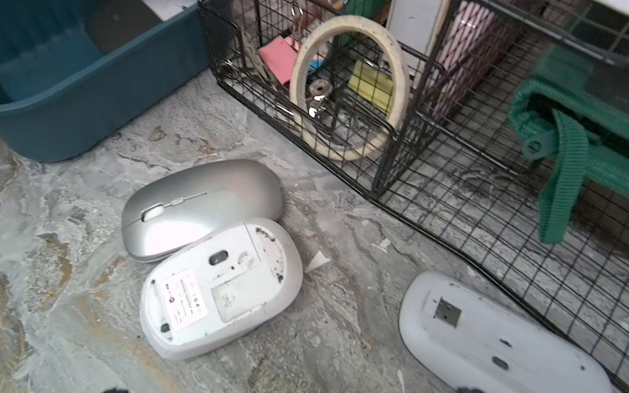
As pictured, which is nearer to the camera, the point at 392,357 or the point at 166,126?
the point at 392,357

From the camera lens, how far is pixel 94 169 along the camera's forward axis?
0.276m

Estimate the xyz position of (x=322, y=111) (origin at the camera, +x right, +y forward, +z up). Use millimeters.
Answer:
(6, 302, 66)

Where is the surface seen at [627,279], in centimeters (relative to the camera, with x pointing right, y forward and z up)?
(21.2, 25.0, -5.3)

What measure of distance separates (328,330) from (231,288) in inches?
2.64

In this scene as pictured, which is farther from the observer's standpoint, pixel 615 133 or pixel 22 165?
pixel 22 165

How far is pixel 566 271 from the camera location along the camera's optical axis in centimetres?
25.1

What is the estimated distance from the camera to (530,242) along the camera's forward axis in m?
0.261

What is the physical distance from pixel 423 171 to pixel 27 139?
0.977 ft

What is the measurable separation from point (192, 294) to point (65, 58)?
0.934ft

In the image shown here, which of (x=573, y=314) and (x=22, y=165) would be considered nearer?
(x=573, y=314)

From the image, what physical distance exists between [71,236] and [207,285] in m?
0.122

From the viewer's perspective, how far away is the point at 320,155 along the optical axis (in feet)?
0.932

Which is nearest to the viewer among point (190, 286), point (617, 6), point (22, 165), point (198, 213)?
point (617, 6)

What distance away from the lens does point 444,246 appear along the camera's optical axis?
0.792 feet

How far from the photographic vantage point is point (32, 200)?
10.16 inches

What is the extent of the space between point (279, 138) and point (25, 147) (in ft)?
0.629

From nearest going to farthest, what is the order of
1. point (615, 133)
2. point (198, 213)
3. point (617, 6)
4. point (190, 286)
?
point (617, 6), point (615, 133), point (190, 286), point (198, 213)

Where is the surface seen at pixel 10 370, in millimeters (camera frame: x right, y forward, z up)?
(-179, 197, -96)

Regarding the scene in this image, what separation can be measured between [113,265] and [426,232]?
21.6cm

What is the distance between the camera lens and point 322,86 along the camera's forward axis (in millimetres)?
302

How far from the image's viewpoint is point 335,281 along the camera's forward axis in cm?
23.8

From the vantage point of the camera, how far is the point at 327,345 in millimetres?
216
